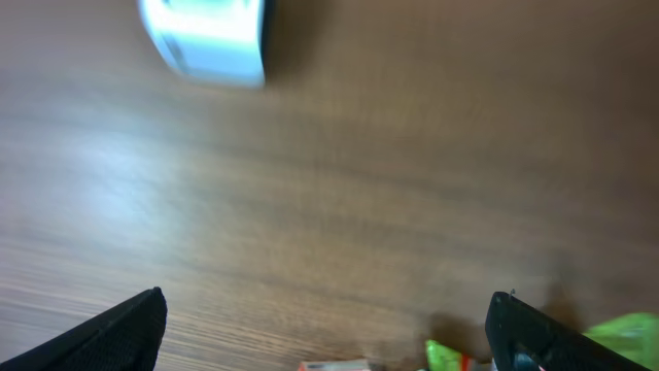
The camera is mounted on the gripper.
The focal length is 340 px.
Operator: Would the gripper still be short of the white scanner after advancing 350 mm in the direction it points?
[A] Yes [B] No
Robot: [B]
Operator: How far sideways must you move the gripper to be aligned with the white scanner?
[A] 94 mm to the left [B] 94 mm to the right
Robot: [A]
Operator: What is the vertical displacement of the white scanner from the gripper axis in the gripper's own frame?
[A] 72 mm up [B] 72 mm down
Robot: [A]
